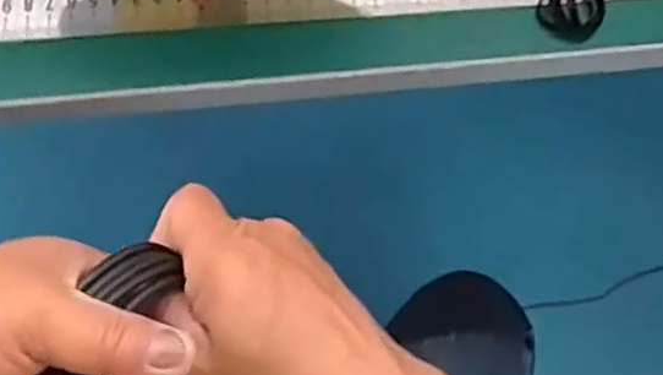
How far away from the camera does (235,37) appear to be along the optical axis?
14.69 inches

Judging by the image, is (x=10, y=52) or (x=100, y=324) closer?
(x=100, y=324)

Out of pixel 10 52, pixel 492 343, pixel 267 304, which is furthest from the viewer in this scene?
pixel 492 343

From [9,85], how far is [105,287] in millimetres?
145

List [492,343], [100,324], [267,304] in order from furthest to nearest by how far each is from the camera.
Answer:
1. [492,343]
2. [267,304]
3. [100,324]

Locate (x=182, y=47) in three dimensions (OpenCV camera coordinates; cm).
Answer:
(-7.0, -6.6, 37.3)

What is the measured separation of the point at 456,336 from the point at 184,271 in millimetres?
340

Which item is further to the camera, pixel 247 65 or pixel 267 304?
pixel 247 65

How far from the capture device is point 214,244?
0.269 m

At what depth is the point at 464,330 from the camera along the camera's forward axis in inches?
22.83

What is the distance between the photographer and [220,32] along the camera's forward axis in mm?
370

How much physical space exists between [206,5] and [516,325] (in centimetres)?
36.8

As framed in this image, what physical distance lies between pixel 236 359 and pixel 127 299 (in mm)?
42

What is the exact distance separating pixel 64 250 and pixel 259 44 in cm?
15.4

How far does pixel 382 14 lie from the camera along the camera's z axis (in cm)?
37.2

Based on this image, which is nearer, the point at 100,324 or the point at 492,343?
the point at 100,324

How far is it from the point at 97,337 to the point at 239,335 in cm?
4.6

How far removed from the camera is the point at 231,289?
26.1cm

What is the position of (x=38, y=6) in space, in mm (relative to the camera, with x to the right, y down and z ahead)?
(-135, -83, 359)

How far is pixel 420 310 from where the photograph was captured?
1.997ft

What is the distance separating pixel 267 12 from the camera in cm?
36.8

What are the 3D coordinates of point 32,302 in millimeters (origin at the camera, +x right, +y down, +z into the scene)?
(-87, 33, 230)

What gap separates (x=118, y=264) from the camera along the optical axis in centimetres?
26.7
